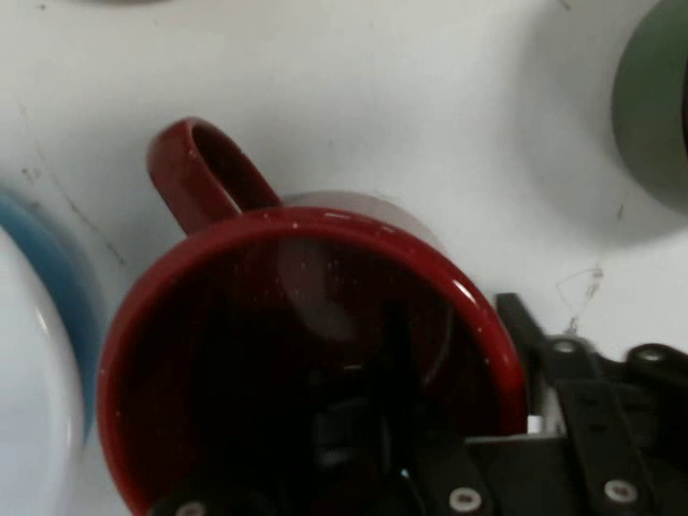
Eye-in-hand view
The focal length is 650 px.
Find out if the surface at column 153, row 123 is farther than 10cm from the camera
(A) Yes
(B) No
A
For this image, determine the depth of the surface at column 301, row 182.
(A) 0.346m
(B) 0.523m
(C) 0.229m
C
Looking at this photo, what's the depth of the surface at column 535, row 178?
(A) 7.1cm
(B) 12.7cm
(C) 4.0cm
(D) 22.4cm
D
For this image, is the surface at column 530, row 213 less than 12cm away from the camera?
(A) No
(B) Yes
A
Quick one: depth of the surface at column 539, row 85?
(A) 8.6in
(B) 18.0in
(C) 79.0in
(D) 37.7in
A
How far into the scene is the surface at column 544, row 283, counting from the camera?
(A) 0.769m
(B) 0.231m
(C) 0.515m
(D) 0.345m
B
